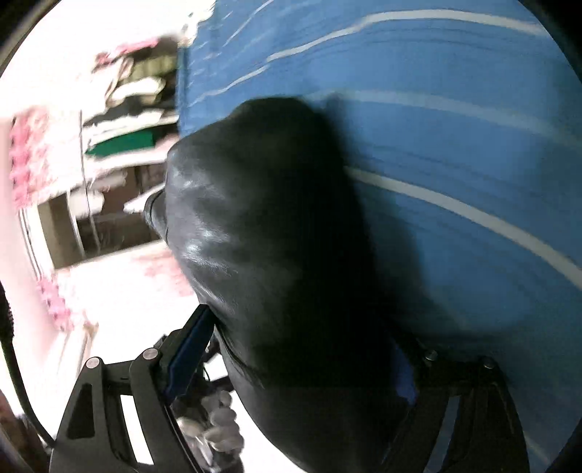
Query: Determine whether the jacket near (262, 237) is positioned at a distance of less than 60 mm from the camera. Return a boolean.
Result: false
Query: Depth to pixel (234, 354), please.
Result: 3.8 in
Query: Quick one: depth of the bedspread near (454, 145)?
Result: 2.2 in
